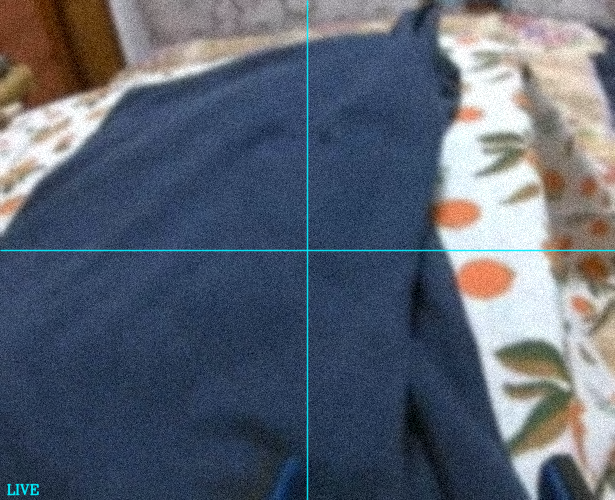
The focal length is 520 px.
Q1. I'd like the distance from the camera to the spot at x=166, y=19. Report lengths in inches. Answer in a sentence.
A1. I'd say 88.3in.

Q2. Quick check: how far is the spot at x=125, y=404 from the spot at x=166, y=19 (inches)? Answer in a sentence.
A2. They're about 96.8in apart.

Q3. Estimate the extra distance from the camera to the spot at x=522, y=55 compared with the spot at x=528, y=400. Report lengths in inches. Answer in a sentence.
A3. It's 36.6in farther away.

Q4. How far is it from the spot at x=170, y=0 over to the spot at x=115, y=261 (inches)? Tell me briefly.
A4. Around 93.2in.

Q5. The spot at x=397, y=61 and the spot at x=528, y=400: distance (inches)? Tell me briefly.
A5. About 7.9in.

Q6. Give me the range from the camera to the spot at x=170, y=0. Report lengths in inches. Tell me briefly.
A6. Around 85.9in.

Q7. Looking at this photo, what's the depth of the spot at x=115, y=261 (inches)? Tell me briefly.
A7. Maybe 7.7in.

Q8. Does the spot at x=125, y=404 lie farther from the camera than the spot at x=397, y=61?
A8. no

